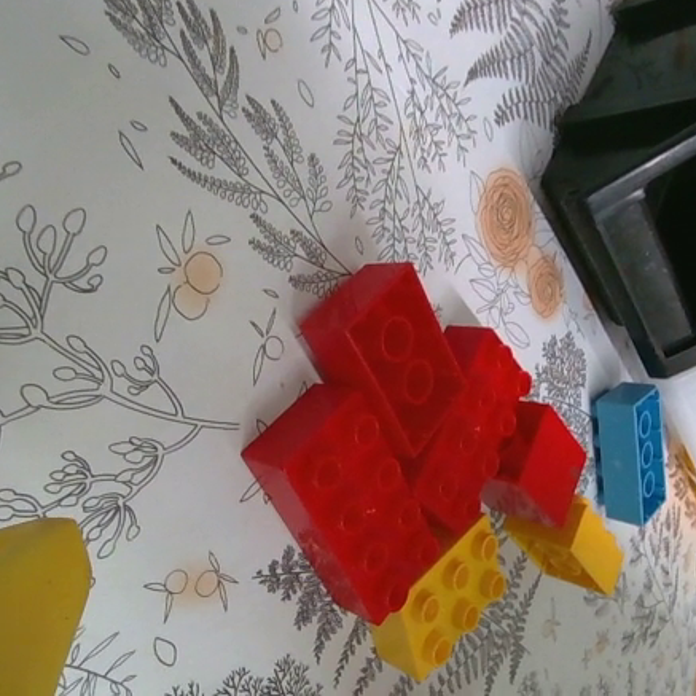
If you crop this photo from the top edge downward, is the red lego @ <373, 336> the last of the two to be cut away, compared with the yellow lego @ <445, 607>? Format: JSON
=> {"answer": "no"}
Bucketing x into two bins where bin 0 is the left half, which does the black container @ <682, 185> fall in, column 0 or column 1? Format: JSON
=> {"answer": "column 1"}
